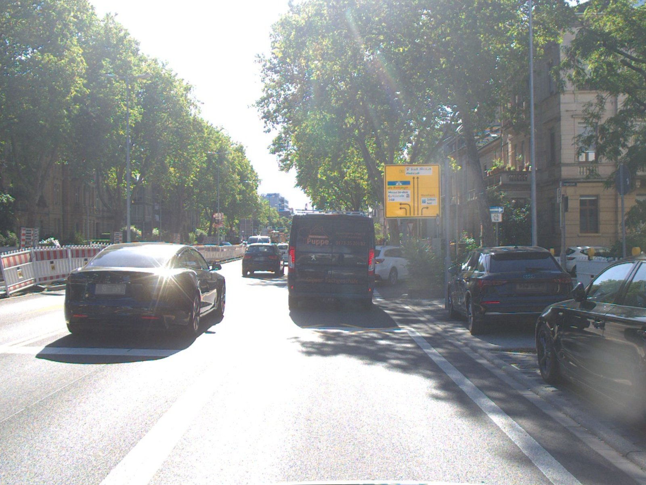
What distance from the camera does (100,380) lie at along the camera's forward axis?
708cm

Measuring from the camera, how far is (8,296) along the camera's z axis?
55.3 feet

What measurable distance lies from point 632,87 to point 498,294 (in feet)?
46.4

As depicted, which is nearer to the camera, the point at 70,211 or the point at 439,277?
the point at 439,277

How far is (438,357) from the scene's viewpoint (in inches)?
348

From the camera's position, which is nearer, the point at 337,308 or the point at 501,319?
the point at 501,319

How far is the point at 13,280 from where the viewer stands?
16.5 meters

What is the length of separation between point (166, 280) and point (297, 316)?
4.92m

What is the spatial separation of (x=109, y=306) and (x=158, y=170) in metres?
62.0

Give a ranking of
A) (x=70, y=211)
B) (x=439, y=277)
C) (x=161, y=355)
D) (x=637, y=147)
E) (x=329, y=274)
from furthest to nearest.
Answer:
(x=70, y=211) → (x=637, y=147) → (x=439, y=277) → (x=329, y=274) → (x=161, y=355)

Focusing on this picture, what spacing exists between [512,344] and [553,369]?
2.74m

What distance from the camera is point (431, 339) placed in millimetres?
10626

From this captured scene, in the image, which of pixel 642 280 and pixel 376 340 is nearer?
pixel 642 280

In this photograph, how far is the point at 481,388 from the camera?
6.98 metres

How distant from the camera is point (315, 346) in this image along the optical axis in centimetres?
977

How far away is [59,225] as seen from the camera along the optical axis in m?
78.6

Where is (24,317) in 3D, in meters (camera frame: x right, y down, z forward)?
(-5.65, 1.35, 12.51)

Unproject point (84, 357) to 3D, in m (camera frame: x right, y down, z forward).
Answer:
(-3.15, 1.45, 8.74)

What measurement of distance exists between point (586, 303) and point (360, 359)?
10.9 feet

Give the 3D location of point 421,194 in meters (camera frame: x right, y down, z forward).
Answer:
(5.94, -2.75, 38.96)

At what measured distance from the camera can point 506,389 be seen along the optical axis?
674cm

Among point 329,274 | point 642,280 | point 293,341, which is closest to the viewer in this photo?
point 642,280

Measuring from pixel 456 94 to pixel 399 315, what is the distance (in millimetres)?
8571
